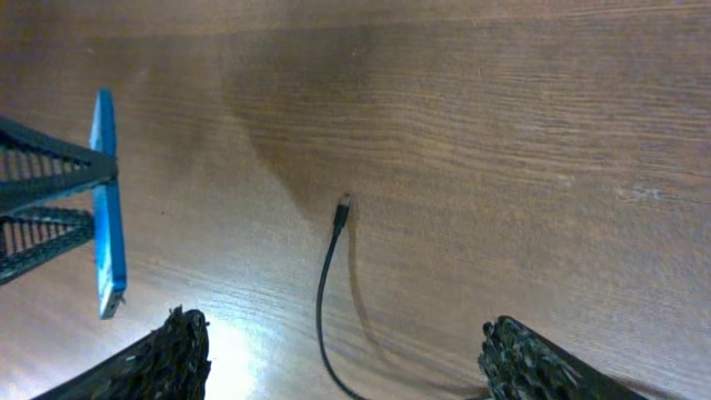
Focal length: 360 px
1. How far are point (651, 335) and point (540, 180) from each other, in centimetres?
About 10.8 centimetres
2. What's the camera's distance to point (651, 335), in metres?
About 0.209 metres
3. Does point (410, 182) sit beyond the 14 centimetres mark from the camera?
Yes
